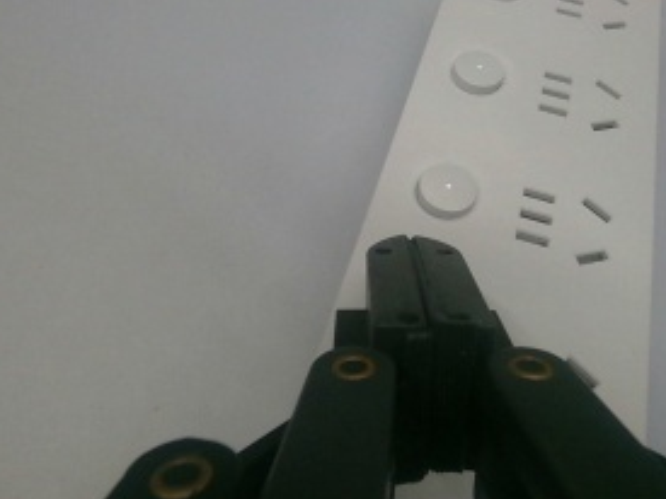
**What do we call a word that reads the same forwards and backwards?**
A word like that is called a palindrome.

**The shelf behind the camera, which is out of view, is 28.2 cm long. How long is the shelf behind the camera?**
28.2 cm

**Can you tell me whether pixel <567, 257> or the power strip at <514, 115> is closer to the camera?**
pixel <567, 257>

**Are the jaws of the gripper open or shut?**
The jaws are shut, with their tips together.

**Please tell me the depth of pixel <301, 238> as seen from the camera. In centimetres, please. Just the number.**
15.8

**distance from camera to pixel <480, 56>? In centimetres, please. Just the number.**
15.3

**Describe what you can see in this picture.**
A black gripper is held over a white power strip with round buttons and socket slots, lying on a plain pale surface.

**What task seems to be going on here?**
The gripper seems to be moving in to press a button on the power strip.

